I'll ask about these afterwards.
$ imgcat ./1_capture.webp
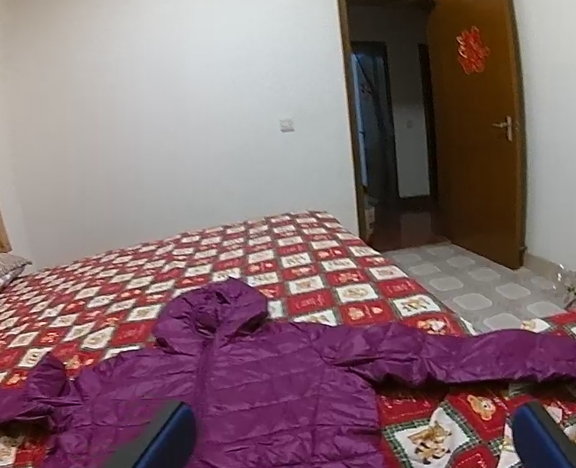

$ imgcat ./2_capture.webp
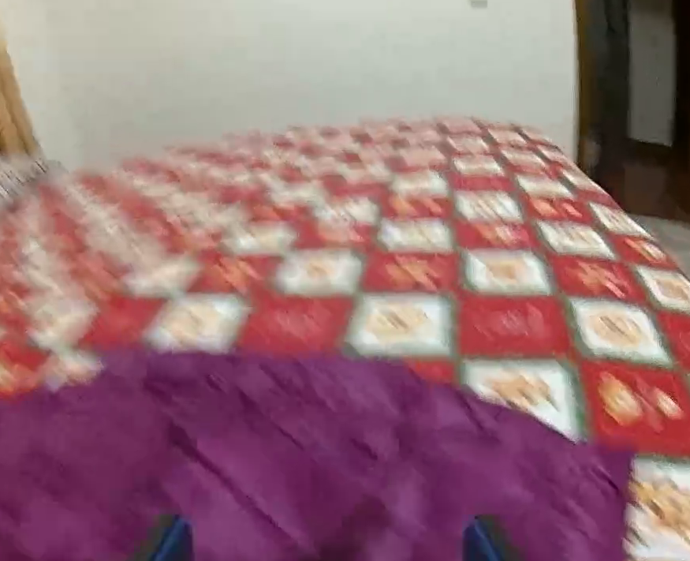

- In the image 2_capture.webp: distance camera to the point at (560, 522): 0.18 meters
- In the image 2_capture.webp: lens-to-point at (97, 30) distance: 1.70 meters
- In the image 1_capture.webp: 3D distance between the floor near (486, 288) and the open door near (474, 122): 1.10 meters
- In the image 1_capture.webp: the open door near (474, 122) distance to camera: 2.20 meters
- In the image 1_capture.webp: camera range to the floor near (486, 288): 1.94 meters
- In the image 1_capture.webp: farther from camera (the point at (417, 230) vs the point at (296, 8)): the point at (417, 230)
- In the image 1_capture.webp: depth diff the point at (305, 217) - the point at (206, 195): -0.81 meters
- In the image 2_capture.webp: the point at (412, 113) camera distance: 1.87 meters
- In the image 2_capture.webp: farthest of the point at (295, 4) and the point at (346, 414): the point at (295, 4)
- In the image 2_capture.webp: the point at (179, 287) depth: 0.49 meters
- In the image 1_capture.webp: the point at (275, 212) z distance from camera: 2.37 meters
